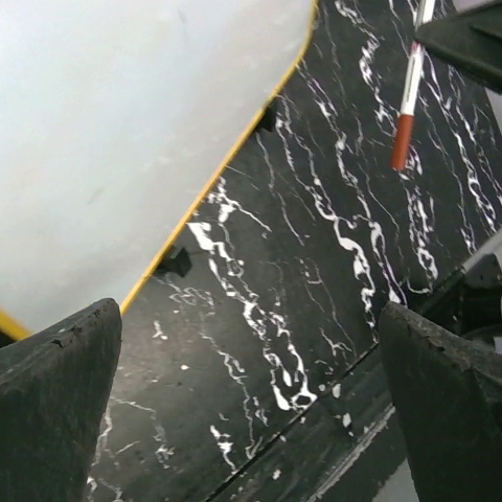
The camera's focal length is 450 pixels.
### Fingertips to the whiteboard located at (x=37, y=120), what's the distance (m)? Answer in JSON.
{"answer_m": 0.100}

